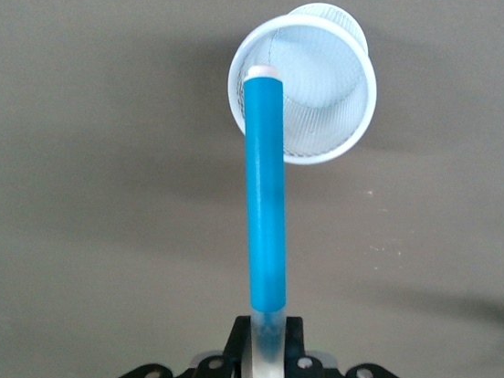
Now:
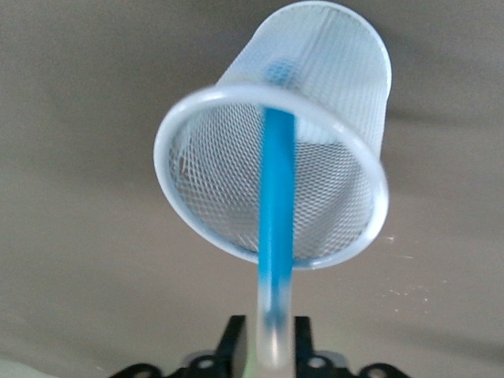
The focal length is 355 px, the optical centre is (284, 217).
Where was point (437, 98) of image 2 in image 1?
[398, 71]
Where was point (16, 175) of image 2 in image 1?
[53, 152]
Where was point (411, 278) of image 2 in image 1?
[386, 232]
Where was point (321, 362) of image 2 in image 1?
on the gripper
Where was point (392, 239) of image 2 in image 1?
[371, 193]
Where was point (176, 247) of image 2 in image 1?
[188, 218]
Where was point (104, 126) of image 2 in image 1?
[147, 101]
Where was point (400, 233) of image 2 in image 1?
[377, 187]
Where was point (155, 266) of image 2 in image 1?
[165, 241]
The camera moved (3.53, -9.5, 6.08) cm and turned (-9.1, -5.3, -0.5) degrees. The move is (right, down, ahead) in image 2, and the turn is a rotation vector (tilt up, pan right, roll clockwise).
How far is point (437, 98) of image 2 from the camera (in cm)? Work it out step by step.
In image 1: (398, 71)
Lens distortion: small
Corrected for the turn = (398, 71) rotated by (9.1, 5.3, 0.5) degrees = (449, -6)
Parallax in y = -6 - 98 = -104 px
Pixels from centre = -6 - 217 = -223 px
Depth = (focal length * move down - pixels from centre * move ahead) / parallax = (355 * (-9.5) - (-223) * 6.08) / (-104) = (-3372.5 - (-1355.84)) / (-104) = -2016.66 / (-104) = 19.4 cm
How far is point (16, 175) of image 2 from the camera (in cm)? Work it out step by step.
In image 1: (53, 152)
Lens distortion: small
Corrected for the turn = (53, 152) rotated by (9.1, 5.3, 0.5) degrees = (90, 95)
Parallax in y = 95 - 175 = -80 px
Pixels from centre = 95 - 217 = -122 px
Depth = (focal length * move down - pixels from centre * move ahead) / parallax = (355 * (-9.5) - (-122) * 6.08) / (-80) = (-3372.5 - (-741.76)) / (-80) = -2630.74 / (-80) = 32.9 cm
